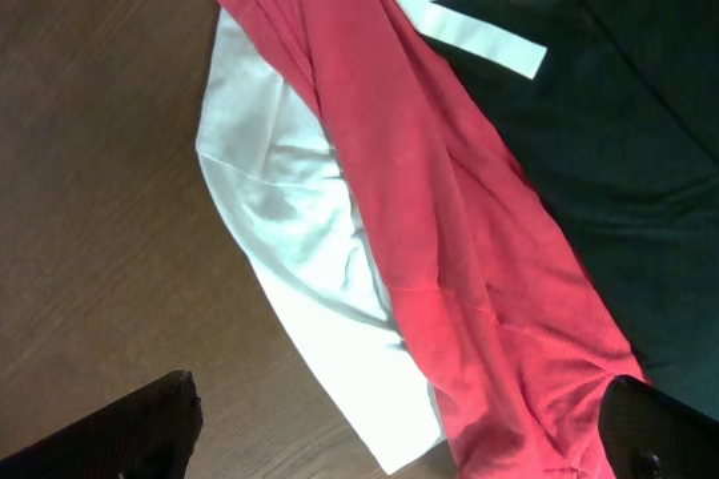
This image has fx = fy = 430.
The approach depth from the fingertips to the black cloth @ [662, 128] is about 5.1 in.
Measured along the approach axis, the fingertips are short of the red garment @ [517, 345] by 4.4 in.
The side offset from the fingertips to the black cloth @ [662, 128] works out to 4.7 in right.
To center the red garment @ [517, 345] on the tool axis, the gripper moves 2.4 in right and 2.9 in down.
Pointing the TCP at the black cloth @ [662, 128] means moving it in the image up.
